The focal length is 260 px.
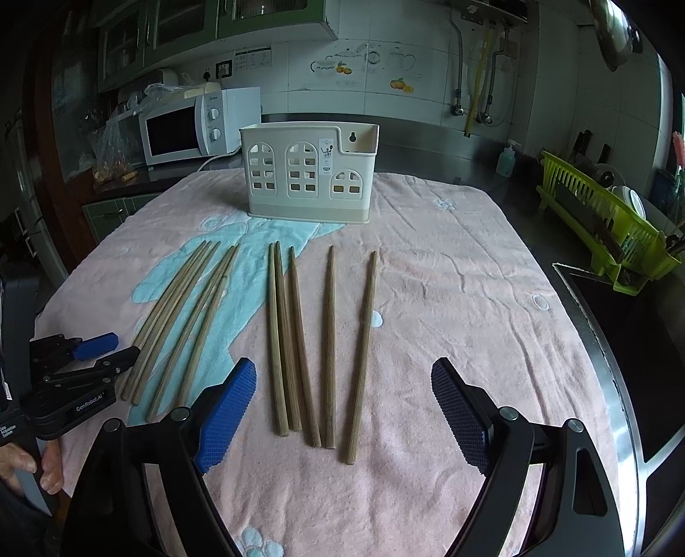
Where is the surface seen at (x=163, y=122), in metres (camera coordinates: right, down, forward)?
(-0.667, -0.632, 0.664)

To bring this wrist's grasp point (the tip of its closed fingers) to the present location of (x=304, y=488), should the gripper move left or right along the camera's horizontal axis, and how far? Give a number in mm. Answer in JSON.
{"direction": "left", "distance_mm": 25}

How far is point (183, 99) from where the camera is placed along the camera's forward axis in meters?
0.63

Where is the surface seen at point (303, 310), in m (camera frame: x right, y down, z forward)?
(-0.036, 0.018, 0.253)

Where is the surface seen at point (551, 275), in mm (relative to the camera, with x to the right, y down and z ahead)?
(369, -29, 355)

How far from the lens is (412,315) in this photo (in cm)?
25.3

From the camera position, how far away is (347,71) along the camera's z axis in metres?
0.80

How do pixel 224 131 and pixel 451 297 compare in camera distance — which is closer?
pixel 451 297

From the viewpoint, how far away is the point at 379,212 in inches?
16.27

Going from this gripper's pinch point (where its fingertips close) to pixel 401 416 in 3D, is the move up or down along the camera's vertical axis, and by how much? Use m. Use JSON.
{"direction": "down", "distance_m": 0.056}

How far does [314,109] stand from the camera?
0.93 meters

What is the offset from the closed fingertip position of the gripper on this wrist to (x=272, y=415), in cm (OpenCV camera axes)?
(-5.2, 5.5, 4.6)

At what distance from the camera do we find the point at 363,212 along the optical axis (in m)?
0.37

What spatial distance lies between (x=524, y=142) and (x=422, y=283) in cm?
97.7

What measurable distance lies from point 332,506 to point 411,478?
56 mm

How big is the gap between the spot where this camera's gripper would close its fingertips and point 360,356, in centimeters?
8.8

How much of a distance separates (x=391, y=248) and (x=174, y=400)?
298 millimetres

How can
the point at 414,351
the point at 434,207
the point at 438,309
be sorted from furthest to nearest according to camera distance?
the point at 434,207, the point at 438,309, the point at 414,351

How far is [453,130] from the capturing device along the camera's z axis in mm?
893

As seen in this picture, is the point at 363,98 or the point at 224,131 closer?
the point at 224,131

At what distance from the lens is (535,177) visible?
717 mm

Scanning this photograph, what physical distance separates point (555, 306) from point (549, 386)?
0.459 ft

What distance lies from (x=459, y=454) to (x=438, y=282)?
19.2 cm

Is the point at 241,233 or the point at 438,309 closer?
the point at 438,309

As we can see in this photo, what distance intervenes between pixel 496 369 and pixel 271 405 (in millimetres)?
198

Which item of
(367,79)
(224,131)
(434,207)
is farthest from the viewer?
(367,79)

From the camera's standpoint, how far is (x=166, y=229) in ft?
1.20
